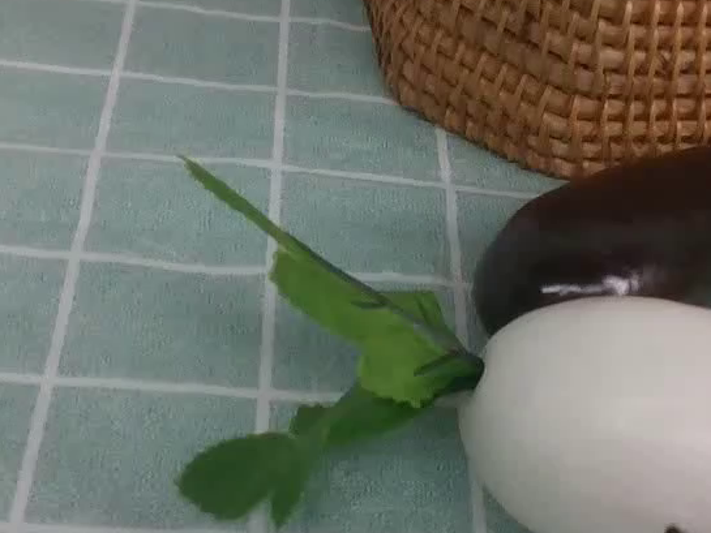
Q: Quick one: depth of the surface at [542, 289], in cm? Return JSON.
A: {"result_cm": 25.5}
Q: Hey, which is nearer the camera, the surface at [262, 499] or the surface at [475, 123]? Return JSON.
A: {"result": "surface at [262, 499]"}
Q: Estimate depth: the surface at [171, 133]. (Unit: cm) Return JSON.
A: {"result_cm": 33.1}
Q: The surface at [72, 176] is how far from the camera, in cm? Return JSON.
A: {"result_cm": 31.1}
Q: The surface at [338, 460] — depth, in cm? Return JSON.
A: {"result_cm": 25.2}
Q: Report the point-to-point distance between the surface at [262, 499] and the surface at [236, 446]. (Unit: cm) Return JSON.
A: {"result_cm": 1.5}
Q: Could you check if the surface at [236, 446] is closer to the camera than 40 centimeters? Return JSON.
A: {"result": true}
